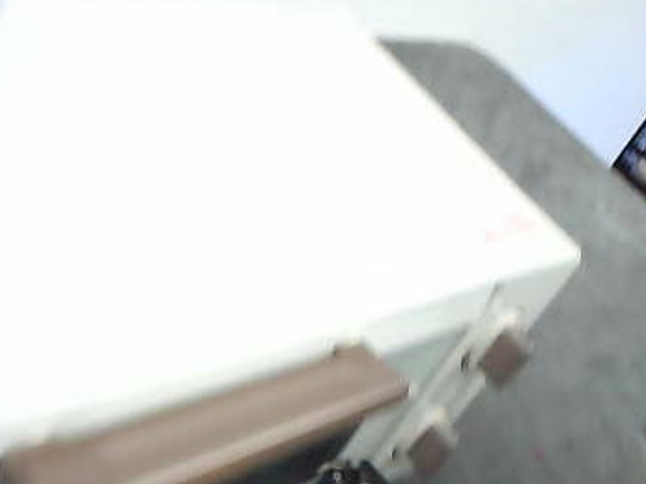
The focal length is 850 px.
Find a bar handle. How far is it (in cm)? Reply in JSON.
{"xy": [208, 440], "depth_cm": 24.9}
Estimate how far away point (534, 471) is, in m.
0.59
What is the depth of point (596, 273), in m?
0.84
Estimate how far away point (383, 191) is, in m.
0.37
